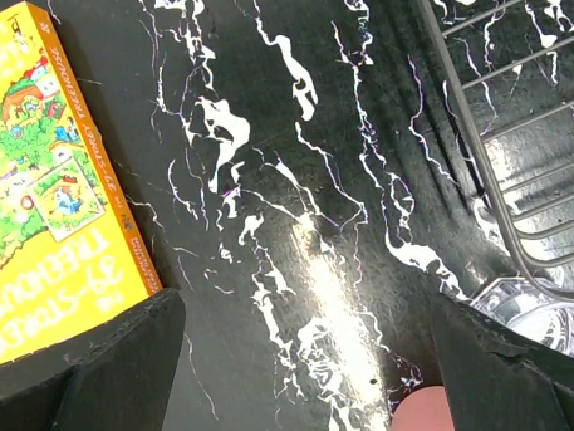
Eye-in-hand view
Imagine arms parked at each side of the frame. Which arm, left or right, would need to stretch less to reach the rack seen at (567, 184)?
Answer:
right
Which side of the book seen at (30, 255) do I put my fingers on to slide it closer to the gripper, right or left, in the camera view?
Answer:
left
